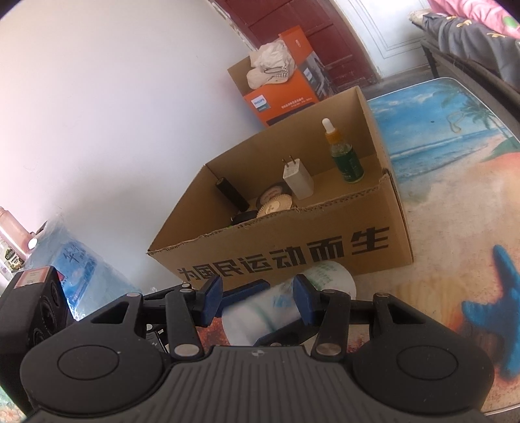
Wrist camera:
Between the table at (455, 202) and the black cylinder, the one more in the foreground is the table.
In this image, the depth of the cardboard box is roughly 0.202 meters.
The white charger plug has a depth from the camera of 0.348 meters.
Along the camera's viewing axis, the green dropper bottle is 0.292 meters out.
The longest visible dimension of the white charger plug is 0.066 meters.
